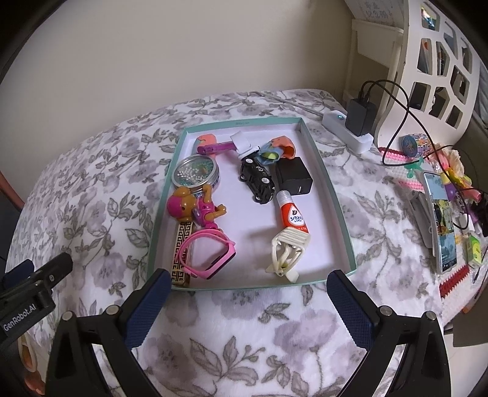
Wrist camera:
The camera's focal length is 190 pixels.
If this shot were displayed mirrored, like a selfie preview, is the pink watch located at (216, 234) on the left or right of the black charger cube located at (293, 178)?
right
Is it untrue that the black charger cube located at (293, 178) is not right of the pink watch located at (216, 234)?
yes
